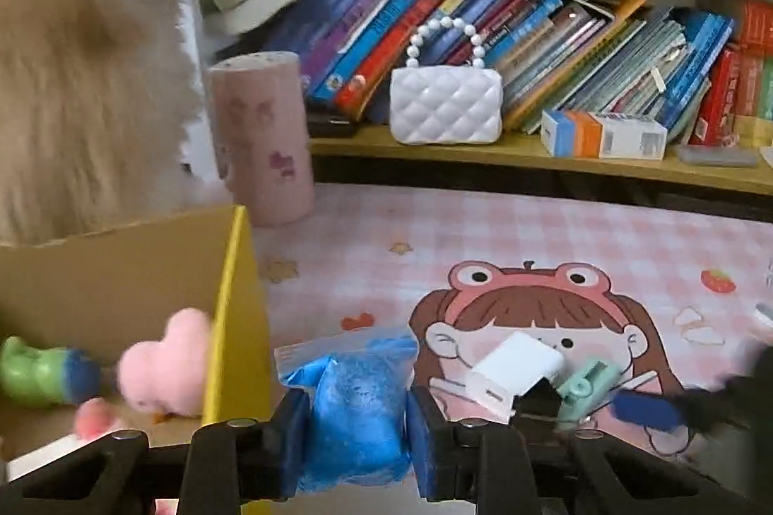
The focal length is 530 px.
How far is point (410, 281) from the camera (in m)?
0.454
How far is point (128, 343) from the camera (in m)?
0.351
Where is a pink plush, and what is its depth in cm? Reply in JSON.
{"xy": [162, 376], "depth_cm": 30.8}
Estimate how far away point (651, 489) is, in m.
0.075
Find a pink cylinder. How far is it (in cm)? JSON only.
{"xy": [256, 92], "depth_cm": 46.6}
